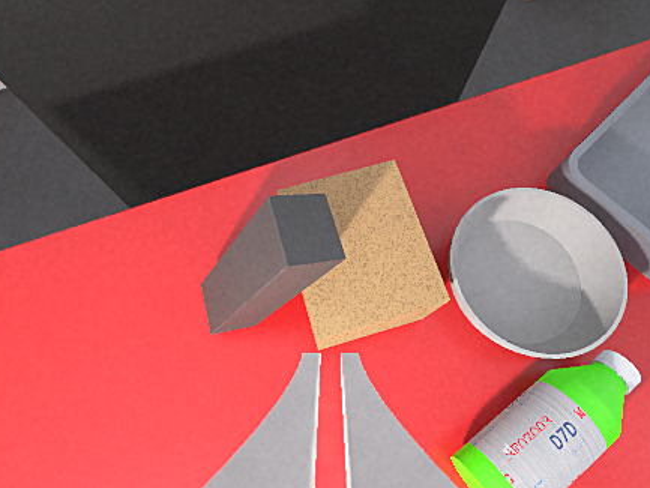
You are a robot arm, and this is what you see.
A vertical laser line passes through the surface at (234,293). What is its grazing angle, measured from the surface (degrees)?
28
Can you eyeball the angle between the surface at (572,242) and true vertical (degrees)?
22
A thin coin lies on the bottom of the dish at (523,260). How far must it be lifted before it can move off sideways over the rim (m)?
0.040
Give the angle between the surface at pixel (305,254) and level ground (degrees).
28
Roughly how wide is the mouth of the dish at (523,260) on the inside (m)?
0.131
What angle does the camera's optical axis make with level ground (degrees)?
72
